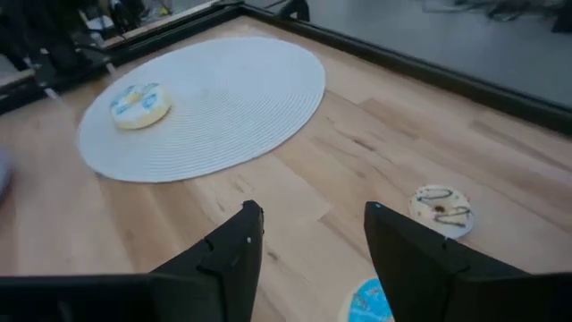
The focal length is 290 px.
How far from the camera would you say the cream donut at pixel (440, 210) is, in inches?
9.1 inches
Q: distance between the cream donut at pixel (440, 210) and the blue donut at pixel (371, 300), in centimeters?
9.9 centimeters
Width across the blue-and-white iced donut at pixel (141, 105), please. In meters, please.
0.076 meters
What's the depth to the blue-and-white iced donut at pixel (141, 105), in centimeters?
38.4 centimeters
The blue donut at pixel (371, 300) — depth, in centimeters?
18.1 centimeters
